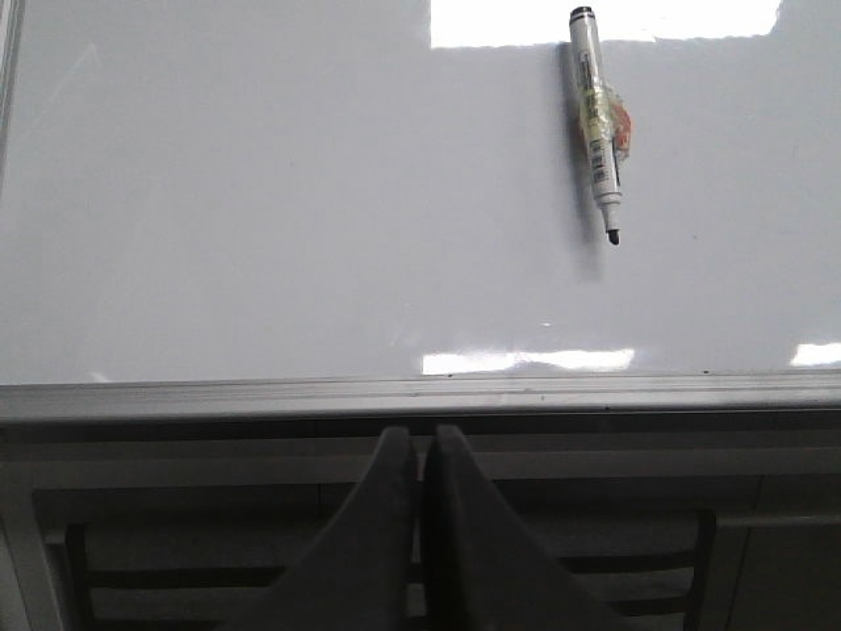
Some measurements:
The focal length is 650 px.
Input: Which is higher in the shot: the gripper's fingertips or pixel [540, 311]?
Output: pixel [540, 311]
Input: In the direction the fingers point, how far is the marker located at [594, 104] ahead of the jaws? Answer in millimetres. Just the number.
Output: 262
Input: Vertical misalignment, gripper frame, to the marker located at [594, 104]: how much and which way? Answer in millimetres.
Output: 42 up
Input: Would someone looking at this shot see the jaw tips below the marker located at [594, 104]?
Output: yes
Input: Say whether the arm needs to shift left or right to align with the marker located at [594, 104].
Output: right
